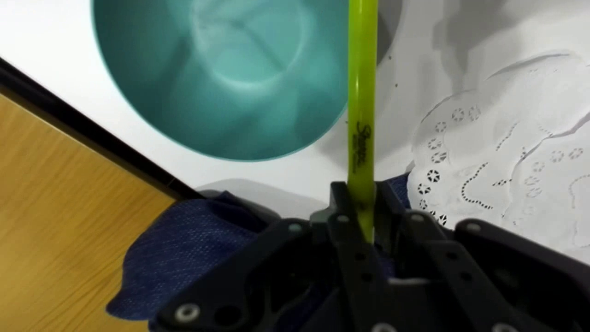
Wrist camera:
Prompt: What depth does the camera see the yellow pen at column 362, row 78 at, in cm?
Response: 14.5 cm

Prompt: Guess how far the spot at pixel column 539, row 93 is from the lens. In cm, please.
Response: 31.2 cm

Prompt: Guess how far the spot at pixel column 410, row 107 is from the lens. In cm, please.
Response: 32.5 cm

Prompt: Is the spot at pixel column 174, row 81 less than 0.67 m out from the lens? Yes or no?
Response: Yes

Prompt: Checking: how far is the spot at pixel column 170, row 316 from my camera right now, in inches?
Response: 3.2 in

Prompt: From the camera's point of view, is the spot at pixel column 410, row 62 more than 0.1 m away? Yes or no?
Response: Yes

